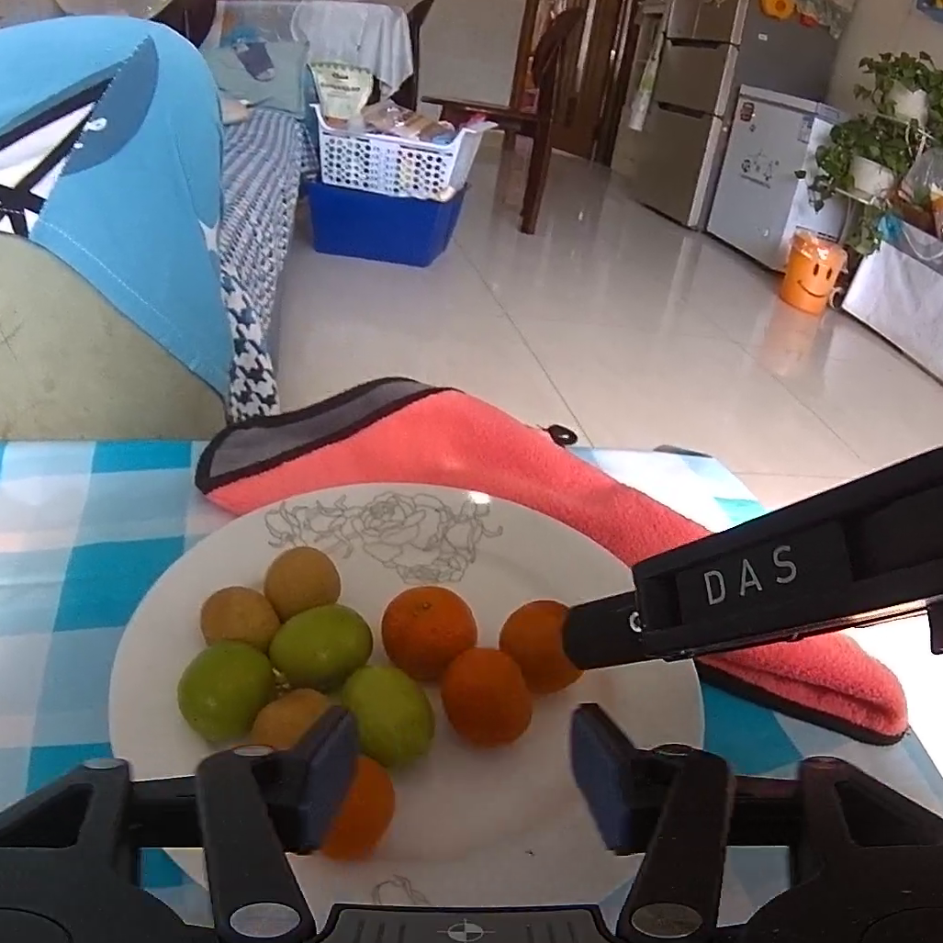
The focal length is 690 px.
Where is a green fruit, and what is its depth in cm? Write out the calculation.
Position in the image: (387, 701)
Opposite edges: (372, 666), (409, 762)
Apparent size = √((409 − 372)² + (762 − 666)²) = 103 px
True size ≈ 3.2 cm
Depth = focal length × true size ÷ apparent size = 690 × 3.2 ÷ 103 = 21.4 cm
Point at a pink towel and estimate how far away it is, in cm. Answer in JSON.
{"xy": [392, 428], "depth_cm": 33.2}
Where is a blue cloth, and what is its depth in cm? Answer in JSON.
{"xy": [76, 134], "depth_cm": 24.1}
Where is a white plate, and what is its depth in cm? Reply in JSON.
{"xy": [489, 826], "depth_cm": 19.6}
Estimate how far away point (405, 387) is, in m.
0.35
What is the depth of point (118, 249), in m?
0.28
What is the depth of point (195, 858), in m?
0.17
